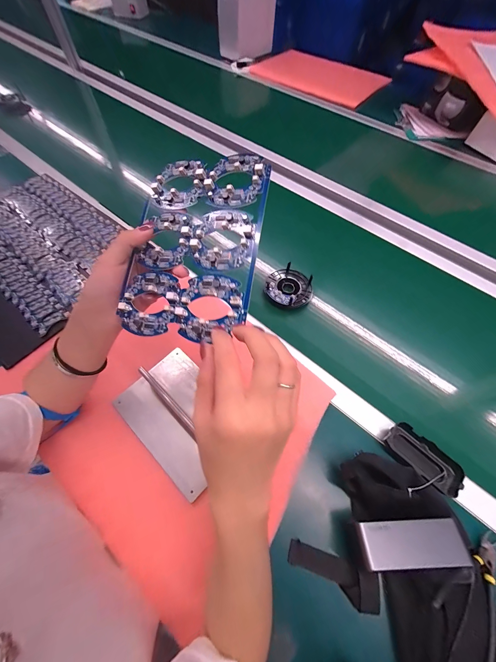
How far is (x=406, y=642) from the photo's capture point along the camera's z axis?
0.973ft

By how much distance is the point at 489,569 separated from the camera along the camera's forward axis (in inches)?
13.01

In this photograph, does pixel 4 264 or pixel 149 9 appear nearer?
pixel 4 264

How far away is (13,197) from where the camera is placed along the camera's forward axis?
0.663 m

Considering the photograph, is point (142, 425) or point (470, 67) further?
point (470, 67)

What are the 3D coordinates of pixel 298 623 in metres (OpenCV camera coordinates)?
(0.062, 0.358, 0.311)

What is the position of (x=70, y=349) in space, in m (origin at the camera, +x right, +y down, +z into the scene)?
(-0.216, 0.022, 0.310)

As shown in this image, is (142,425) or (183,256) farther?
(142,425)

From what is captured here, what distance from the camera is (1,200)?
0.659 m

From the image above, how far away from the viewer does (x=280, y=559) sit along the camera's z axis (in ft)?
1.115

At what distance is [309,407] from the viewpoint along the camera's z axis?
410 mm

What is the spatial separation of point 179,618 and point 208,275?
409mm

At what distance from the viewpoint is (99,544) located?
0.328m

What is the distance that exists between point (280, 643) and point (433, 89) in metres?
1.473

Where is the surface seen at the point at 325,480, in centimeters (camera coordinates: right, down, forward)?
(12.0, 23.0, 39.2)

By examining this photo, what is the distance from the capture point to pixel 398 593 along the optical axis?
0.327m

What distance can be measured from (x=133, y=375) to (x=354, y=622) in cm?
44.9

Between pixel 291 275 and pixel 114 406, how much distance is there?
43.2 cm

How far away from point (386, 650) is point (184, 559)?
0.257m

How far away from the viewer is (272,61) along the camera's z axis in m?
1.160

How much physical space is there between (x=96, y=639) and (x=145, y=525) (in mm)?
147

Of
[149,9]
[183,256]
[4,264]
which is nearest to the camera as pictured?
[183,256]

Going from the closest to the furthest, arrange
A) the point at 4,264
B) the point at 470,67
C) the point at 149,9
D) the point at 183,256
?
the point at 183,256 → the point at 4,264 → the point at 470,67 → the point at 149,9
